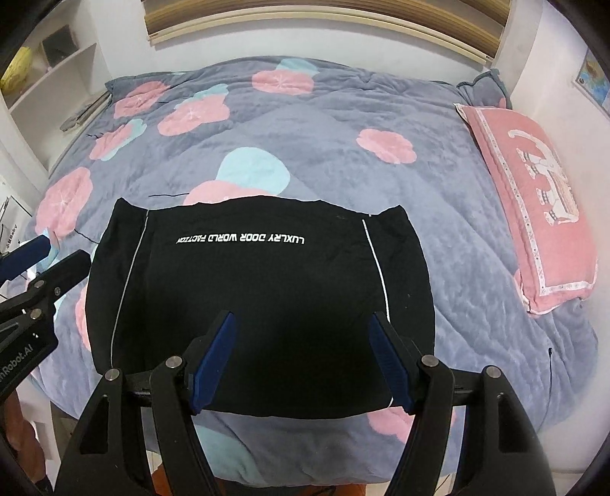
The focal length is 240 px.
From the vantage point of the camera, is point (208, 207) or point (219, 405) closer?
point (219, 405)

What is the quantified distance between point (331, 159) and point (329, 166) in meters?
0.024

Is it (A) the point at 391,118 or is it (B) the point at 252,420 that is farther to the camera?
(A) the point at 391,118

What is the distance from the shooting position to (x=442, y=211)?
419 mm

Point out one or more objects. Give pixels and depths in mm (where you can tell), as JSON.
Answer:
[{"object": "pink pillow", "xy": [533, 214]}, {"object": "black garment", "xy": [259, 297], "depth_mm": 264}, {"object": "quilt", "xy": [323, 121], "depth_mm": 530}]

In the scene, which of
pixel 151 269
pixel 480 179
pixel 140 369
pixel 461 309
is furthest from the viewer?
pixel 480 179

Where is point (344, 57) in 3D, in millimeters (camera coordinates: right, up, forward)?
(146, 699, 617)

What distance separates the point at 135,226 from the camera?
294 mm

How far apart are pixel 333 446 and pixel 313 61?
1018 mm

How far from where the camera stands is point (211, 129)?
514 millimetres

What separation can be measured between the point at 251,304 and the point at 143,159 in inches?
20.45

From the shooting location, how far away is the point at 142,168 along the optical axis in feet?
1.521

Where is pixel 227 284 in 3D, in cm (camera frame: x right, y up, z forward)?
(-9.0, -3.6, 26.8)

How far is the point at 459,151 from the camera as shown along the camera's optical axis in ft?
1.666

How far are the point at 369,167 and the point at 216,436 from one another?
55.6cm

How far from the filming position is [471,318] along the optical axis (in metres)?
0.330

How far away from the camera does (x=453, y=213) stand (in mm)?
419

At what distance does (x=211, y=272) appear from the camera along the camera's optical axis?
27.2cm
